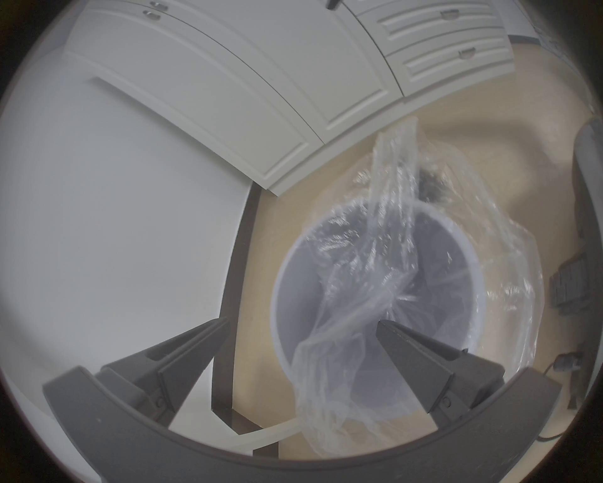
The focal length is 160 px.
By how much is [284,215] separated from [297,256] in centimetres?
58.1

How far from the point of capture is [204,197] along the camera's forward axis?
0.777 meters

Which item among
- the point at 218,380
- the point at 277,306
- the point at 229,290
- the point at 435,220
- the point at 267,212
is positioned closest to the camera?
the point at 435,220

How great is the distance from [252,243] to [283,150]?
515 millimetres

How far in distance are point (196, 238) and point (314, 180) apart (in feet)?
2.021

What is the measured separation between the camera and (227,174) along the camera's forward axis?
3.155 ft

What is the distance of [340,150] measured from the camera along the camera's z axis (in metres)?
0.692

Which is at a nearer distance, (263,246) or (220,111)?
(220,111)

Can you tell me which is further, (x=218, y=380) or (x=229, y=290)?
(x=229, y=290)

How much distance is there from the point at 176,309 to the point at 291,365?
585mm

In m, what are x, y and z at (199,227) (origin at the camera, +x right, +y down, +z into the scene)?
(-0.484, -0.068, 0.700)

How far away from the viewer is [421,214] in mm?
134

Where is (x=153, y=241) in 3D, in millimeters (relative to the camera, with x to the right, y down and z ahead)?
(-587, -1, 510)

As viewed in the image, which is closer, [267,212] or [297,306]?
[297,306]

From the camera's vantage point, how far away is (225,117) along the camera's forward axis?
537 millimetres

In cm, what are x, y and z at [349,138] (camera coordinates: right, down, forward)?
(21.9, -46.3, 63.7)

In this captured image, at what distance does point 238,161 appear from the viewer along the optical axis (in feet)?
2.367

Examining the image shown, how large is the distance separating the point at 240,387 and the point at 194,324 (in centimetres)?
31.1

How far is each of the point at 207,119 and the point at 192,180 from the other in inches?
13.34

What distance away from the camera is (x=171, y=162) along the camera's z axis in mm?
660

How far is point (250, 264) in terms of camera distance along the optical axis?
2.654 ft

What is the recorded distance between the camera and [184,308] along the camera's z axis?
20.52 inches

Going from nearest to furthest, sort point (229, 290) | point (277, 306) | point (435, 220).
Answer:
point (435, 220), point (277, 306), point (229, 290)
